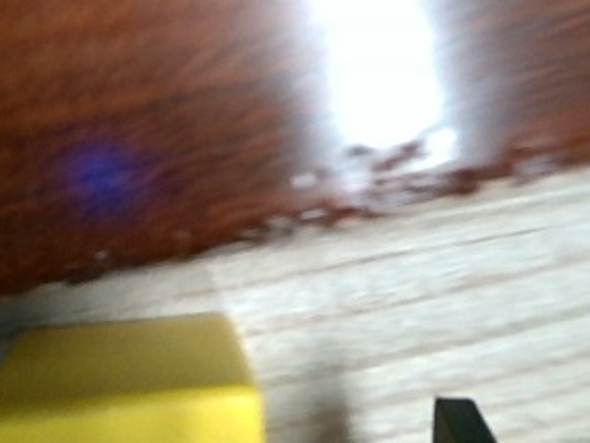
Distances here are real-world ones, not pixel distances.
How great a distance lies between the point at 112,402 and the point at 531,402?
0.113 m

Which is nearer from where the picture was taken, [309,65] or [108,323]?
[309,65]

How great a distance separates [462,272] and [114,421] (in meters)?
0.097

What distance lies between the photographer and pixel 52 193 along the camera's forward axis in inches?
3.69

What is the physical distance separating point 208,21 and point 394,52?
0.077ft

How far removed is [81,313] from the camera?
0.183 metres

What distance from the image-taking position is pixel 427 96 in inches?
3.93

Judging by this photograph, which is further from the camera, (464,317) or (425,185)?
(464,317)

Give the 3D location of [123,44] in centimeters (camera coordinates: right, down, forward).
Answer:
(-2.0, -2.1, 9.3)

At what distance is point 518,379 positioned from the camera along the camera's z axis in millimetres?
205

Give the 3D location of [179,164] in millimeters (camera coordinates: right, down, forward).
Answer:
(-14, -7, 96)

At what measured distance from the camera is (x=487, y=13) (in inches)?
3.93

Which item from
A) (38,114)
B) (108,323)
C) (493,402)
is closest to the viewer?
(38,114)

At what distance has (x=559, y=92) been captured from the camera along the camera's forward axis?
103mm

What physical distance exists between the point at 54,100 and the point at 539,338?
0.149 meters

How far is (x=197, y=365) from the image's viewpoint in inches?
6.05

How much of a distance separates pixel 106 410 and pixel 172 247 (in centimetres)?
5.1

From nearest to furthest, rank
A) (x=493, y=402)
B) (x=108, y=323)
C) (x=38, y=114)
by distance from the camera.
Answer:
(x=38, y=114)
(x=108, y=323)
(x=493, y=402)

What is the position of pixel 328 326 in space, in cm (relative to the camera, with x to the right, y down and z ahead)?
(0.8, 2.4, 19.4)

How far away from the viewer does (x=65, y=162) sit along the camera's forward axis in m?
0.093

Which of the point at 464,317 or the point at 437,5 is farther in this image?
the point at 464,317

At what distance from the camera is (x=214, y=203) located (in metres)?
0.097

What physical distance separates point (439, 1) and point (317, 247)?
0.325 feet
